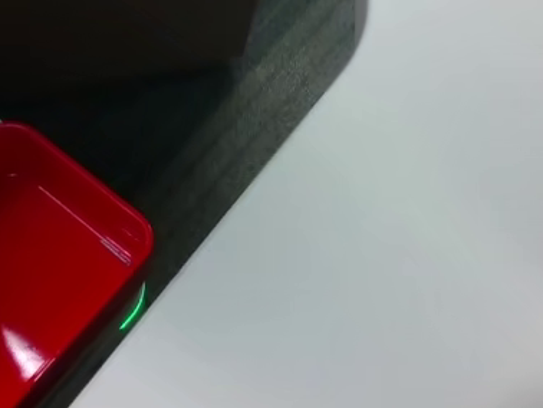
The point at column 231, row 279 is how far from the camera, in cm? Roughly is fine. 23cm, roughly.
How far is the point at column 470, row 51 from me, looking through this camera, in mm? 271mm or so.
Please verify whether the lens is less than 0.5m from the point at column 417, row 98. yes
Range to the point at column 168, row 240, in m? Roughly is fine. Around 1.01m.
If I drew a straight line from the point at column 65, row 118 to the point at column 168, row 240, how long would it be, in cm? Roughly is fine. They're about 20cm apart.
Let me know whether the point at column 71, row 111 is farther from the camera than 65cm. yes
